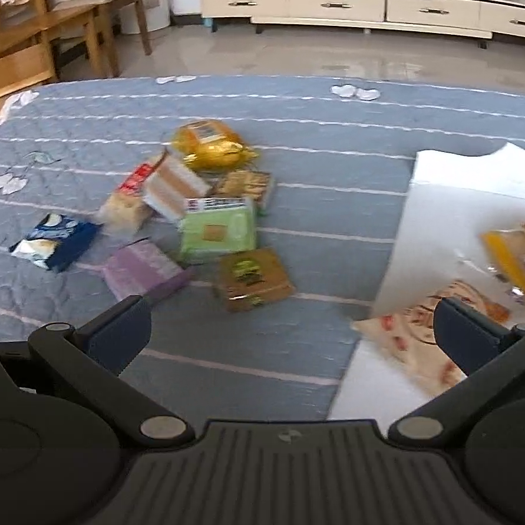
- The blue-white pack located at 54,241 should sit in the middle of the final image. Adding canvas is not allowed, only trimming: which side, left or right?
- Right
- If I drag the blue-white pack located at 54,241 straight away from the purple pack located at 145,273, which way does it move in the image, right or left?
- Left
